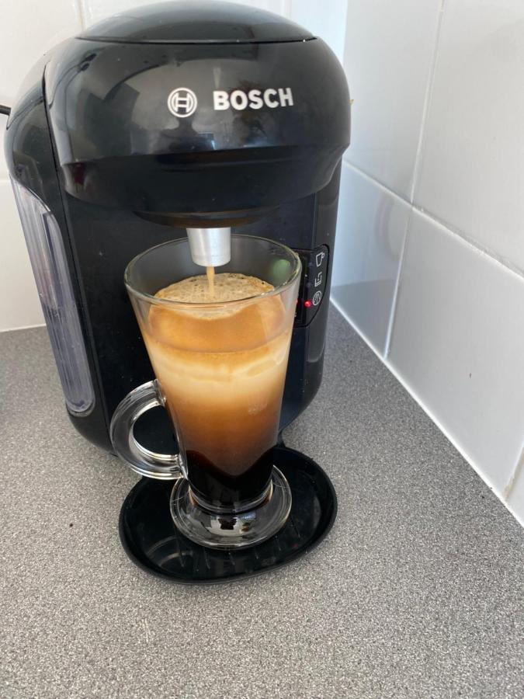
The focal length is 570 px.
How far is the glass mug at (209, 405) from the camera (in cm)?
39.5
